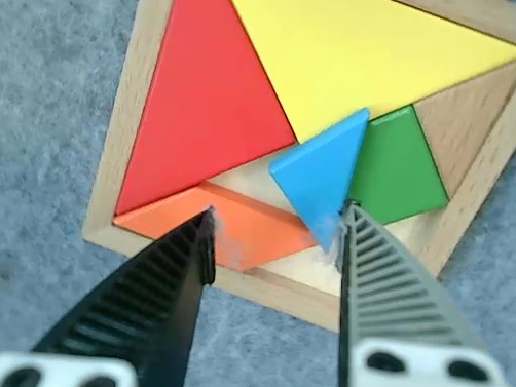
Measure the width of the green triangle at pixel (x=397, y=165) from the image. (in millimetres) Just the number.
24
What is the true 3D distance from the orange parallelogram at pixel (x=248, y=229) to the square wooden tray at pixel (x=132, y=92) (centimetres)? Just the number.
5.8
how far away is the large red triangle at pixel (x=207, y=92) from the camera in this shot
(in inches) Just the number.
5.6
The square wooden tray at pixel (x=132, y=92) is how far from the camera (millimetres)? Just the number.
145
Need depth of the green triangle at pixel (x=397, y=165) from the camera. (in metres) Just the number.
0.140
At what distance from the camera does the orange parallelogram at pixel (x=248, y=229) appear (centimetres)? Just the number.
15.3
